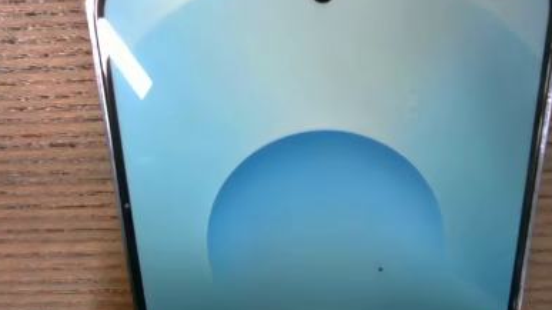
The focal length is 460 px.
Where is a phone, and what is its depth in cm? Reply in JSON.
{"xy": [327, 80], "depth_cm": 7.1}
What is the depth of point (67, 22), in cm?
7.7
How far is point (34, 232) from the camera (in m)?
0.089
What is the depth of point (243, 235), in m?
0.078
